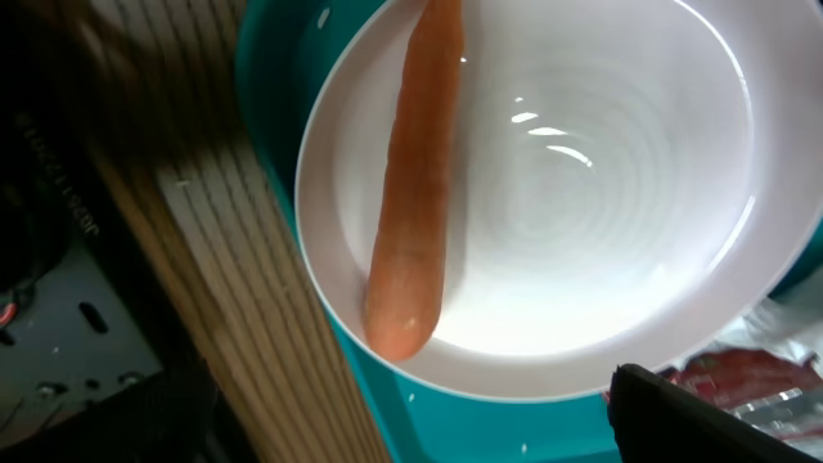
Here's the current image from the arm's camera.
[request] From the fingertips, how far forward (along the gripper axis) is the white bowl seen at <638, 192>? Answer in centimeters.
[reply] about 8.4 centimeters
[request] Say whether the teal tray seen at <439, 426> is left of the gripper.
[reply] no
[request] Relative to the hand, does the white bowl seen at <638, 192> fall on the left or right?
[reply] right
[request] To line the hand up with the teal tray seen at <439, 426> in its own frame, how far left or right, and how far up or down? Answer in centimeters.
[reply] 1.6 centimeters right and 13.4 centimeters down
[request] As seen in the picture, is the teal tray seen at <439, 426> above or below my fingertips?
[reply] below
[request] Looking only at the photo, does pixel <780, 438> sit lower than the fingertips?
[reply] yes
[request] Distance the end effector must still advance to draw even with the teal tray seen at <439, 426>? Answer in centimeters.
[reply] about 9.6 centimeters
